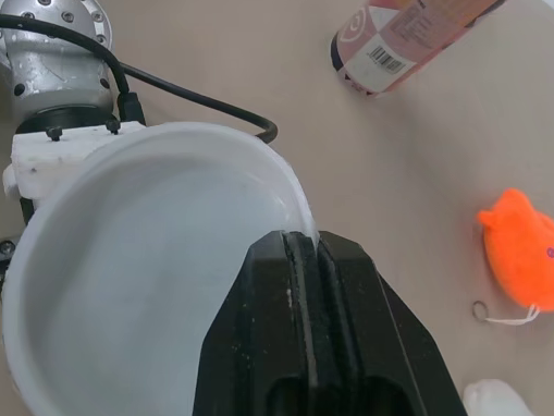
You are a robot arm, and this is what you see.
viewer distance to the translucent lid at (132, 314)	10 cm.
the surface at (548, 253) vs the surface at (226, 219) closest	The surface at (226, 219).
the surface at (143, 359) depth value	10 cm.
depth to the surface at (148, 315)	10 cm.
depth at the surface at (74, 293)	10 cm.
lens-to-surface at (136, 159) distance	10 cm.
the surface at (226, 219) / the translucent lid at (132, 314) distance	3 cm.
